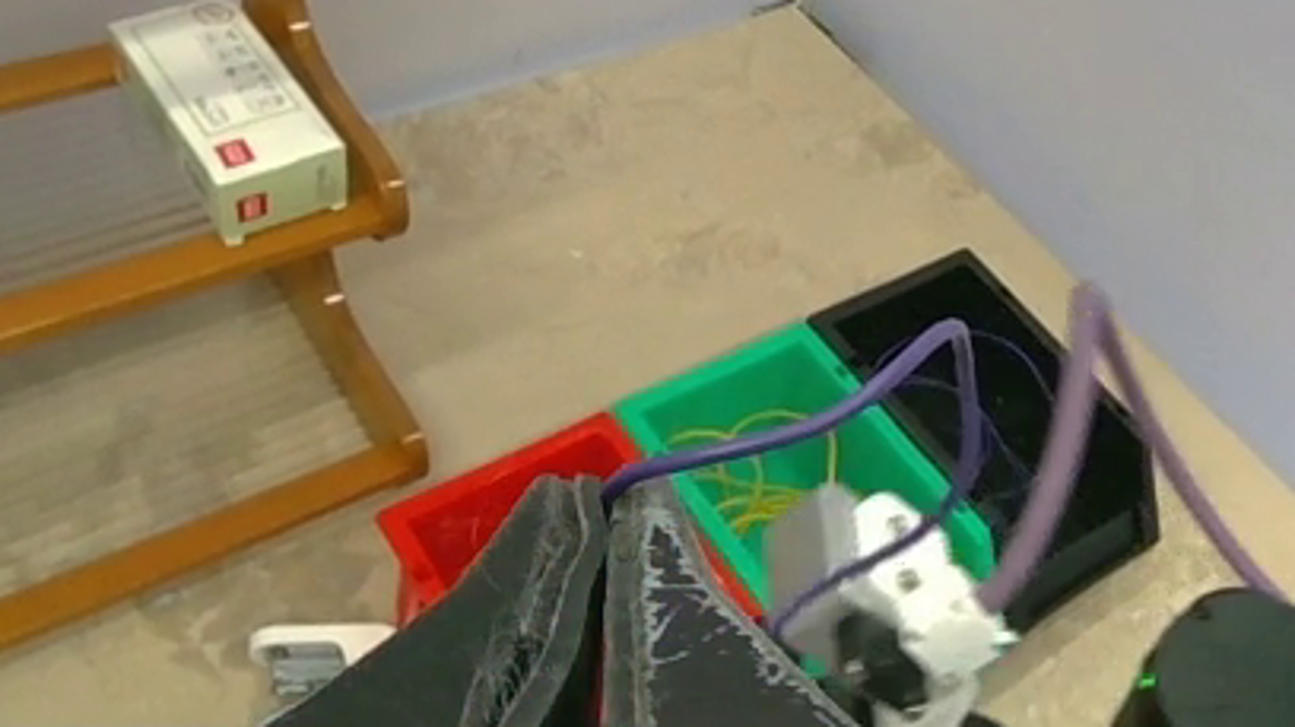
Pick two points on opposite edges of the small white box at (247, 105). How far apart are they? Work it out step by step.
True size ≈ 5.6 cm
Edges: (177, 146), (292, 79)
Size in pixels = √((292 - 177)² + (146 - 79)²) = 133 px
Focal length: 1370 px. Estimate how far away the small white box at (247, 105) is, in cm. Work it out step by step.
Distance from the camera = focal length × true size / size in pixels = 1370 × 5.6 / 133 = 57.7 cm
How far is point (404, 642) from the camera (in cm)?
9.4
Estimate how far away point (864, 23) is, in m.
1.015
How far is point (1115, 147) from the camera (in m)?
0.877
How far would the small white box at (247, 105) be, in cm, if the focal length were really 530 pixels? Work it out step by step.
Distance from the camera = focal length × true size / size in pixels = 530 × 5.6 / 133 = 22.3 cm
